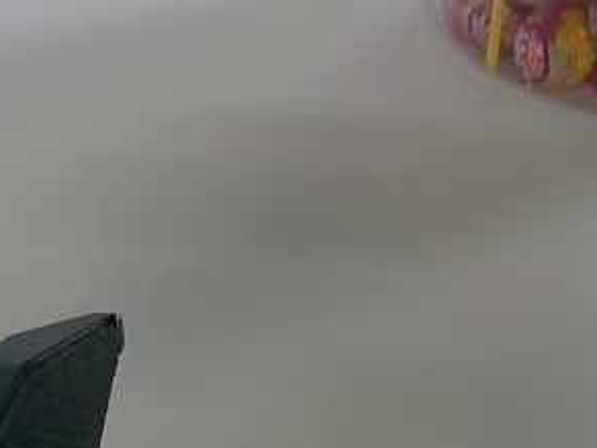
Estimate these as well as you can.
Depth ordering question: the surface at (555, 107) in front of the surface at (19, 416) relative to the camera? no
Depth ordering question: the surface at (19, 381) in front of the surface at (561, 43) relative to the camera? yes
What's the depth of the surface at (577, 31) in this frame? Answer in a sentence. The camera is separated from the surface at (577, 31) by 23.2 centimeters.
